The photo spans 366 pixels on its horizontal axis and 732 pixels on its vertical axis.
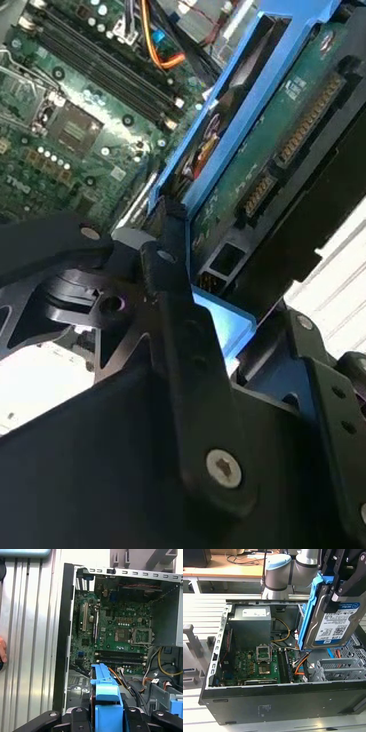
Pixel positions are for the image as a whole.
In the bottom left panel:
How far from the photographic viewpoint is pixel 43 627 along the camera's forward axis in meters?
0.487

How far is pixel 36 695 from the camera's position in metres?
0.481

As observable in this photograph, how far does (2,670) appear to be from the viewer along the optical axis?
48.1 centimetres

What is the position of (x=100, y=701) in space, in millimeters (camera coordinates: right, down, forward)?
(7, 49, 121)

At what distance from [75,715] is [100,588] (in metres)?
0.383

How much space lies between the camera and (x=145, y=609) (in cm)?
47.4

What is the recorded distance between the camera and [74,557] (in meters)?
0.494

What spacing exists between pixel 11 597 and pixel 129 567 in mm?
394

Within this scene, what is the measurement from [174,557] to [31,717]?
0.674 meters

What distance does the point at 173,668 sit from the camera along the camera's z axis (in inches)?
18.86

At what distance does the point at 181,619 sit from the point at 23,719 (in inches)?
21.06

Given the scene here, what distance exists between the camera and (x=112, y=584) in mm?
371

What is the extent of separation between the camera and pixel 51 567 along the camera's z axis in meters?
0.492

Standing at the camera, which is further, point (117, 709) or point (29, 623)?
point (29, 623)

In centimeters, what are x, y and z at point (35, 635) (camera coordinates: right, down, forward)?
(-17.9, -1.7, 48.9)

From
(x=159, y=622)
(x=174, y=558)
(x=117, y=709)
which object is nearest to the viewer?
(x=117, y=709)

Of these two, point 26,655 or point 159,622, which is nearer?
point 159,622
